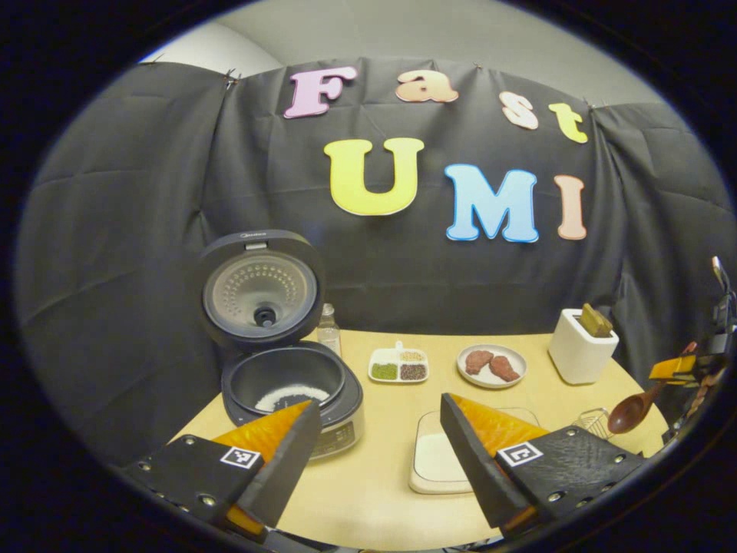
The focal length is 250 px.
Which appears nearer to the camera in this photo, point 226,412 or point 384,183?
point 226,412

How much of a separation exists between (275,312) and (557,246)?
101.0 cm

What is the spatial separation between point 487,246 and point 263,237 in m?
0.75

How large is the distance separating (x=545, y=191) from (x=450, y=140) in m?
0.42

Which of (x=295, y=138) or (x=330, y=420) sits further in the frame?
(x=295, y=138)

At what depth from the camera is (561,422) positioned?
340 millimetres

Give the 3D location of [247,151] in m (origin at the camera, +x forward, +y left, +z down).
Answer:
(0.808, 0.508, -0.591)

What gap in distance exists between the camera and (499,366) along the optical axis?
595mm

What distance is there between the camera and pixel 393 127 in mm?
734

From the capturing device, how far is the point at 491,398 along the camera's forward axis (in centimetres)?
49.6

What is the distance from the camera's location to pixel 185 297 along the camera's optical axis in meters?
0.77

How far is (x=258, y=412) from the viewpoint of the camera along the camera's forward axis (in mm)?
291

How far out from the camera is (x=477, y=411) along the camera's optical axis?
106mm

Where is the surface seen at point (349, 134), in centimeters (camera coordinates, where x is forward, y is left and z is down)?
(76.5, 7.6, -59.4)

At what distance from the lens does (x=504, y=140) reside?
67.9cm

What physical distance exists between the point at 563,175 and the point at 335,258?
99.7cm

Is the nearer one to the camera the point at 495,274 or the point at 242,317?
the point at 242,317
